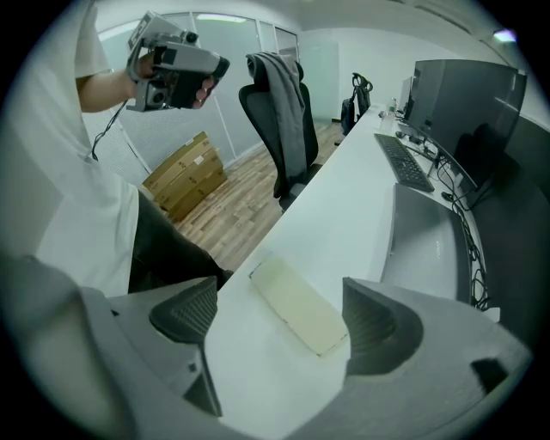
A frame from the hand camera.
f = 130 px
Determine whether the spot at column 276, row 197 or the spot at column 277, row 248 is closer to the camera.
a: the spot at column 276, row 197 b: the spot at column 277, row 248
b

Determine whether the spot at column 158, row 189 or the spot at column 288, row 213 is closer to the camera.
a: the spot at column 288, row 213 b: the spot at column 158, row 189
a

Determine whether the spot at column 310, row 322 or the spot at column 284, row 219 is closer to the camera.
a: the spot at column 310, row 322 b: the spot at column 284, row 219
a

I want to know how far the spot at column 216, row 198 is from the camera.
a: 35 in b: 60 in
b

